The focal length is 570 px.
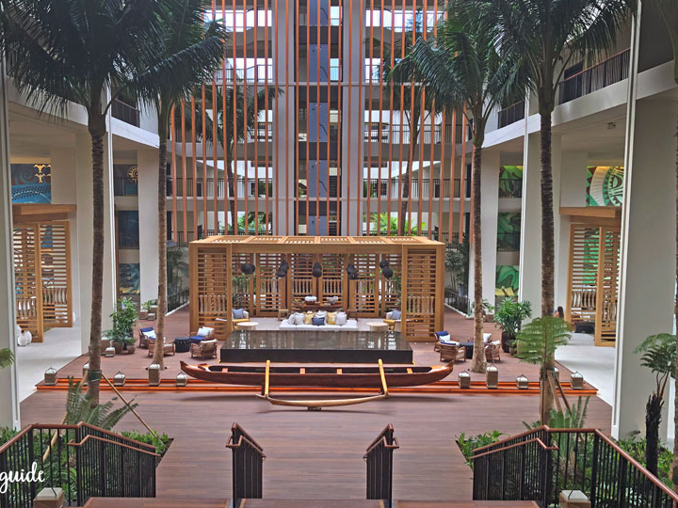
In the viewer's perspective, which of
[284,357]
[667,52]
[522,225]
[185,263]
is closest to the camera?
[667,52]

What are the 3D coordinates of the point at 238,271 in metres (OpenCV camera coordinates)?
(-3.85, 0.67, 21.57)

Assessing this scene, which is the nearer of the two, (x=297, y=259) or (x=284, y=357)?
(x=284, y=357)

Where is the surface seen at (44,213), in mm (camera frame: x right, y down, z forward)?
(-8368, -1165, 15733)

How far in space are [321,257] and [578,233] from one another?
8881 mm

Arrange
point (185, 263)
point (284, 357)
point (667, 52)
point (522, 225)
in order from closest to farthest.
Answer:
point (667, 52)
point (284, 357)
point (522, 225)
point (185, 263)

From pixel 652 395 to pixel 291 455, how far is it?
20.7ft

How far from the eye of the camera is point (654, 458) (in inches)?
340

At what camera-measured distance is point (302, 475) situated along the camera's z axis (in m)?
8.84

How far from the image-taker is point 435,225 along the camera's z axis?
2723cm

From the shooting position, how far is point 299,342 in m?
15.3

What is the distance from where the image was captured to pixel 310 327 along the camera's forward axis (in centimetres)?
1813

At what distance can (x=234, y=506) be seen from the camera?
676cm

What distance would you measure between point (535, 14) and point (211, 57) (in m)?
6.40

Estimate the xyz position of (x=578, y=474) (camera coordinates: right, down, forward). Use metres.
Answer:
(3.53, 3.26, 8.61)

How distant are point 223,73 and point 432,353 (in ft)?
47.5

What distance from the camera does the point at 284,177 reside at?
2486 centimetres

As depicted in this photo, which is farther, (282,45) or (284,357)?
(282,45)

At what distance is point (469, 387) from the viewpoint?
1372 cm

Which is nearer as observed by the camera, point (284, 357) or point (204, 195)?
point (284, 357)

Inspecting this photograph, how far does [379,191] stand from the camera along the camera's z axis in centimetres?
2480

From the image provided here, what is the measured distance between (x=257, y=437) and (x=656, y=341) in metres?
7.17

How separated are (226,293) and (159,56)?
8.84 meters
